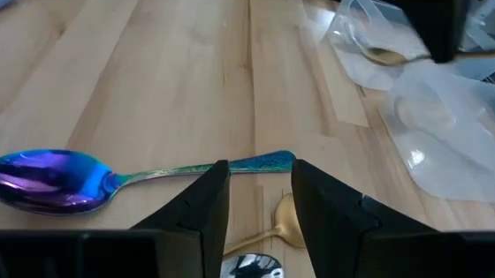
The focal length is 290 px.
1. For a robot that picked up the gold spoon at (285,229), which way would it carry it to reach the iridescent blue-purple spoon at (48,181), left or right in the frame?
left
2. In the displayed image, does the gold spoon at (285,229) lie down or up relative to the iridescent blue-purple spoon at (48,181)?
down
